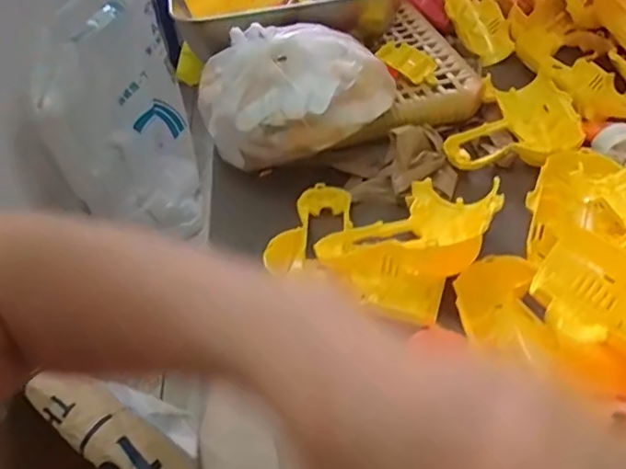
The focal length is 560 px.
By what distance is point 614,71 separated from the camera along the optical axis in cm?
57.3

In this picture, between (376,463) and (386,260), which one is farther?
(386,260)

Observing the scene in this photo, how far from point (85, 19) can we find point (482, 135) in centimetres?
94.1

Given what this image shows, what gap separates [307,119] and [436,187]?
0.131 metres

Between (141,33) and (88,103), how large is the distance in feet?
0.707

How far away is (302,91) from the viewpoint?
45.9 centimetres

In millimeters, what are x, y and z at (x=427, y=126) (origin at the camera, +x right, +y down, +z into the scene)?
(106, -100, 520)

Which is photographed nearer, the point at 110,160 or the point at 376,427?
the point at 376,427

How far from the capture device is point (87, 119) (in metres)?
1.203

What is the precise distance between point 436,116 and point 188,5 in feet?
0.999

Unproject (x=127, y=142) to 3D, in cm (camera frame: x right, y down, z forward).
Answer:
(-43.7, -21.8, 132.6)

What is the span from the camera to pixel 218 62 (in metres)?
0.501

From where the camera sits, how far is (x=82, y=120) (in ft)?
3.902

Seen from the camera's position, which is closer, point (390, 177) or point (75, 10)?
point (390, 177)

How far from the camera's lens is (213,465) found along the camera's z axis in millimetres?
296

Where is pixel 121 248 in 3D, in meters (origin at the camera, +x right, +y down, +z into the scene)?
(-0.077, 0.006, 0.227)

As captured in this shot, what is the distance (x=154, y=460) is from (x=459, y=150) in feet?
1.294

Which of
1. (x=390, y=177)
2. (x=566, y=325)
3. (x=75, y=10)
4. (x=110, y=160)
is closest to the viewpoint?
(x=566, y=325)

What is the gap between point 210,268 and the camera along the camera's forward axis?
0.209m

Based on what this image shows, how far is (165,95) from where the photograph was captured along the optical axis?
1.347 m

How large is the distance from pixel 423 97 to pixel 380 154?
0.243ft

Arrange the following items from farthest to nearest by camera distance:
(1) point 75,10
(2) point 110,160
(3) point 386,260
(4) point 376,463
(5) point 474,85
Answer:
(2) point 110,160, (1) point 75,10, (5) point 474,85, (3) point 386,260, (4) point 376,463

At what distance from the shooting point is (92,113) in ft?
3.942
